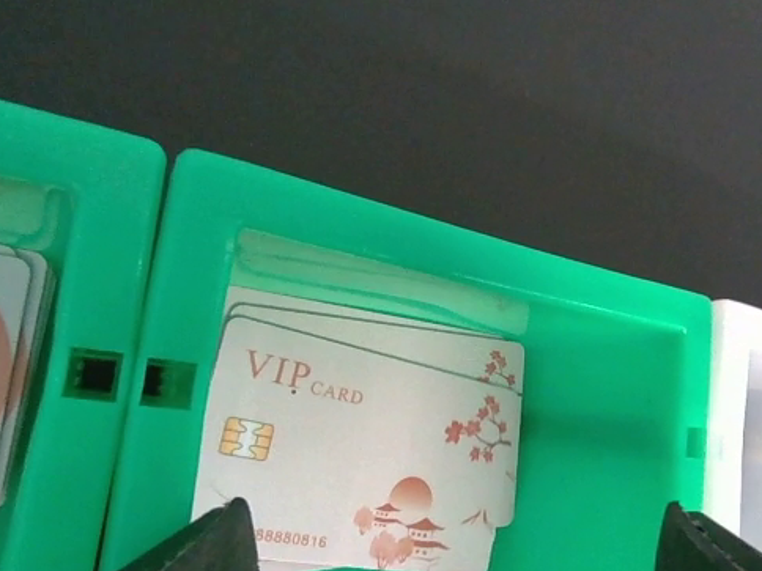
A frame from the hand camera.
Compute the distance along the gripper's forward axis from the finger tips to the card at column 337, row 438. ~55 millimetres
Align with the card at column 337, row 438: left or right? Left
